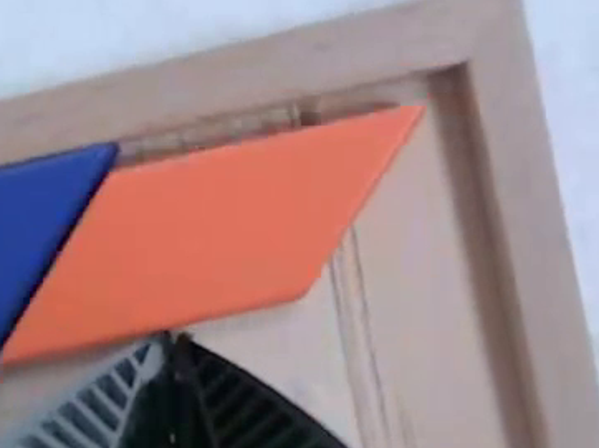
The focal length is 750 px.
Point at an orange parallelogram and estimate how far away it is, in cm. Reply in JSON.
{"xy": [220, 232], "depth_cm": 12.0}
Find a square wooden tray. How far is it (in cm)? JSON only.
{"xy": [437, 347], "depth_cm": 12.5}
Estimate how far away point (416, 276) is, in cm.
12.3
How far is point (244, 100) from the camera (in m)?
0.116
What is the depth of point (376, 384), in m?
0.126
